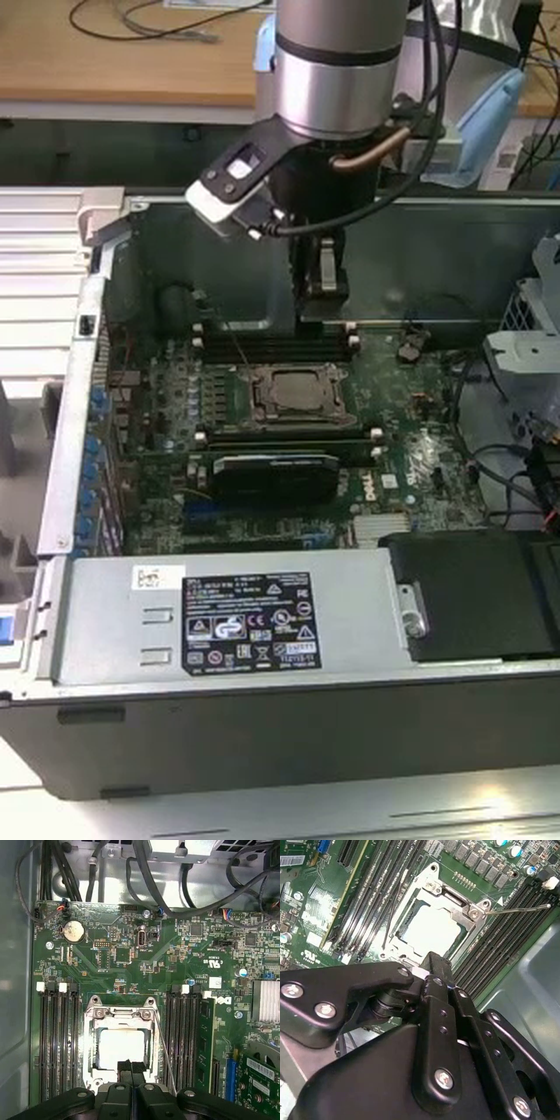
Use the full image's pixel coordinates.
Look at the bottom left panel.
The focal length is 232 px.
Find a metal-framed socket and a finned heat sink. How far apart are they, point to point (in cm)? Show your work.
Metal-framed socket: pixel (92, 1041), depth ≈ 23.1 cm
Finned heat sink: pixel (276, 1000), depth ≈ 23.3 cm
Difference in the image plane ≈ 19.2 cm
Depth difference = 23.3 - 23.1 = 0.2 cm
Distance = sqrt(difference in the image plane^2 + depth difference^2) = sqrt(19.2^2 + 0.2^2) = 19.2 cm
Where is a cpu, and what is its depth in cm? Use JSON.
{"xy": [122, 1048], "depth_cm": 22.9}
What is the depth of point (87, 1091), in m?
0.108
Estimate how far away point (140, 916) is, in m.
0.234
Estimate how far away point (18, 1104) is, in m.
0.219
